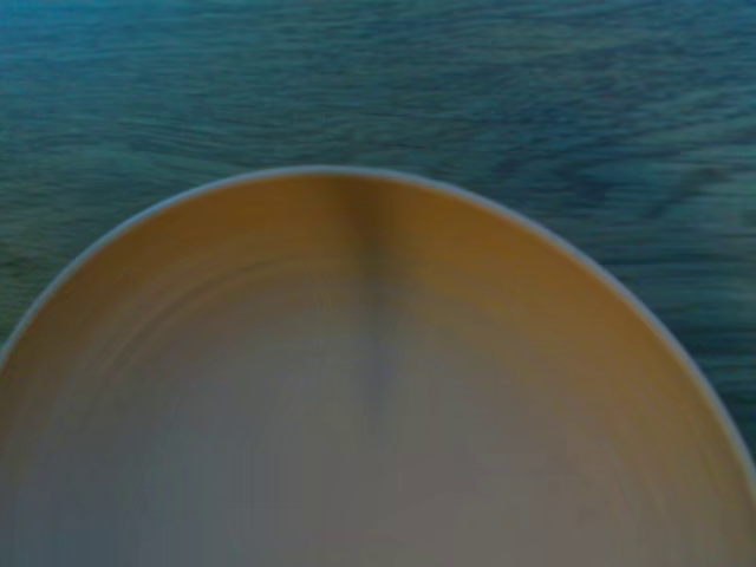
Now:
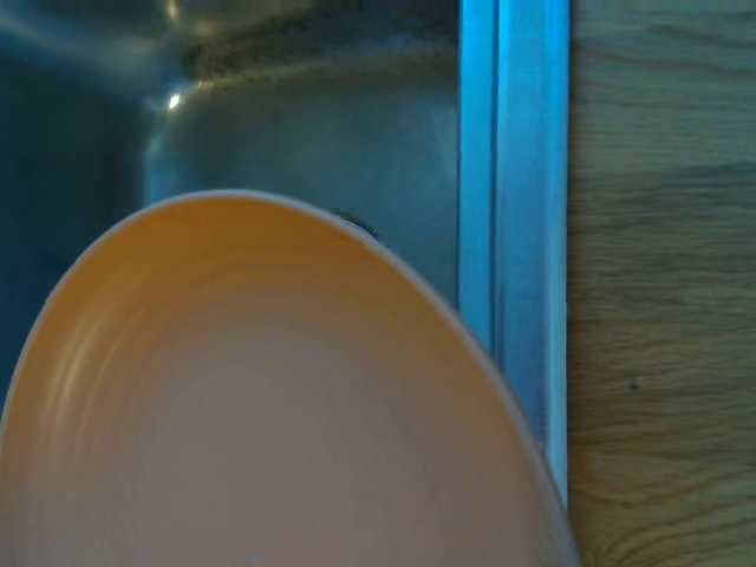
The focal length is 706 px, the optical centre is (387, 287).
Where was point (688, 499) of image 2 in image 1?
out of view
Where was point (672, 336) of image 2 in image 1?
out of view
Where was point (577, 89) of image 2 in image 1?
out of view
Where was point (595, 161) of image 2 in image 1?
out of view
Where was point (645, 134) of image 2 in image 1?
out of view
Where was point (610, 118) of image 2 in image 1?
out of view
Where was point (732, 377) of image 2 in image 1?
out of view
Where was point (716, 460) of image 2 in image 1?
out of view
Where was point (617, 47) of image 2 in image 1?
out of view
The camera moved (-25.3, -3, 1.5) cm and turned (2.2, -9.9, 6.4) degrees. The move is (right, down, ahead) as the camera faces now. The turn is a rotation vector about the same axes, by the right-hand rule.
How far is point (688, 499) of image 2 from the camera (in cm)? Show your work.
In image 1: out of view, so can't triangulate
Estimated depth ≈ 25.2 cm
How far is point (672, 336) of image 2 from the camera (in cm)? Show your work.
In image 1: out of view, so can't triangulate
Estimated depth ≈ 25.5 cm
